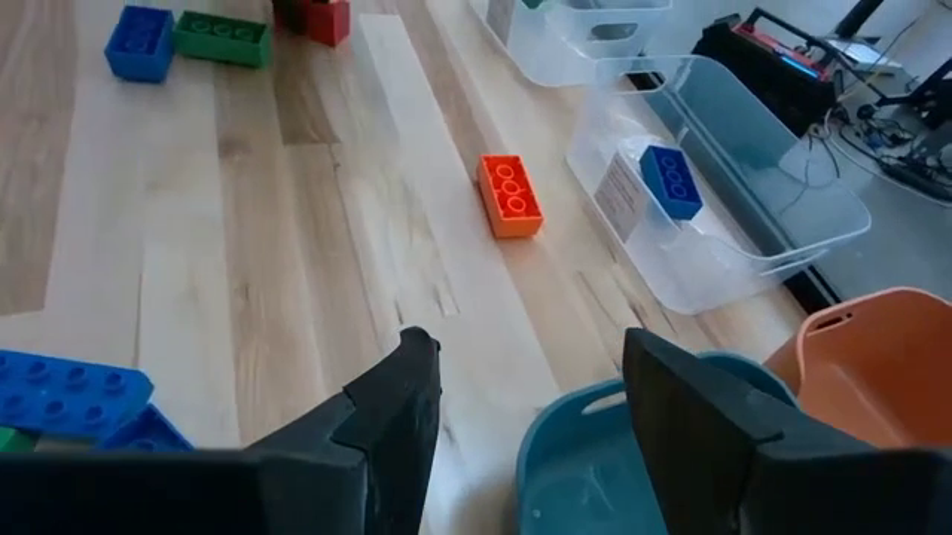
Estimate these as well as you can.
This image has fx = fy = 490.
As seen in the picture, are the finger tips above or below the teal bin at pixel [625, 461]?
above
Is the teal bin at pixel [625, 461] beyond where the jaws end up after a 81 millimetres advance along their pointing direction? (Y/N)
Y
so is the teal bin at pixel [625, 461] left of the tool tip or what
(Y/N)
N
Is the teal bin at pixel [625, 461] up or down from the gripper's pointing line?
down
